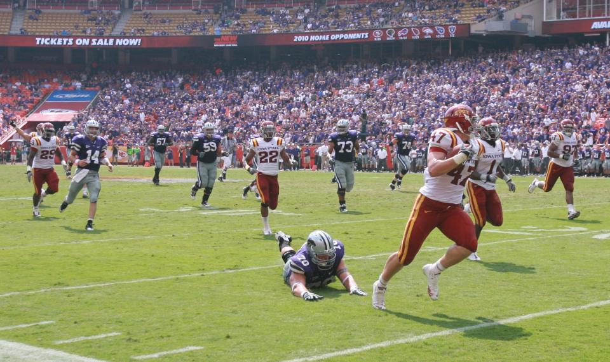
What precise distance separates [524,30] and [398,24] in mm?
8162

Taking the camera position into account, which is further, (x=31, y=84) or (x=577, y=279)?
(x=31, y=84)

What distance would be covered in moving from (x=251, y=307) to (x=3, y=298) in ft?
8.35

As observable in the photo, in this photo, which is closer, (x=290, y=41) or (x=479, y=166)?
(x=479, y=166)

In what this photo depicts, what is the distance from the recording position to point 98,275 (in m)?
9.59

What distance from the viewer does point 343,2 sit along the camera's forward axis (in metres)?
54.3

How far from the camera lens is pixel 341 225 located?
14883 mm

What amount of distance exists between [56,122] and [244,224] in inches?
1683

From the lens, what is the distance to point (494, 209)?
10781 millimetres

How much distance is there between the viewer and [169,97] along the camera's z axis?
53969 millimetres

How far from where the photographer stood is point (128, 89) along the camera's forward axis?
185 ft

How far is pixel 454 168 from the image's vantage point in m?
7.02

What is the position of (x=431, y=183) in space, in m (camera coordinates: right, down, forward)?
(1.16, 0.03, 7.50)

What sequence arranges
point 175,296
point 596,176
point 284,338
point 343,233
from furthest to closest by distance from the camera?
point 596,176
point 343,233
point 175,296
point 284,338

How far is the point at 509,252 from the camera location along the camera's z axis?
1141 cm

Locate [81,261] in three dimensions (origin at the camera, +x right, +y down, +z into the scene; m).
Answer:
(-2.90, 1.04, 10.64)

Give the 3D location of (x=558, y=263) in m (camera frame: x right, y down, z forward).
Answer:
(3.21, 1.05, 10.36)

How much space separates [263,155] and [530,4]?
34.6 m

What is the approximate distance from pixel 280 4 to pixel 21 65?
1954 cm

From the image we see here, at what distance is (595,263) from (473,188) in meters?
1.79

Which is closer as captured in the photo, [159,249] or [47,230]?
[159,249]

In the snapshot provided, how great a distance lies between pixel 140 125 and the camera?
5125 cm

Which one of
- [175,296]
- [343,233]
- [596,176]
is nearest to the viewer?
[175,296]
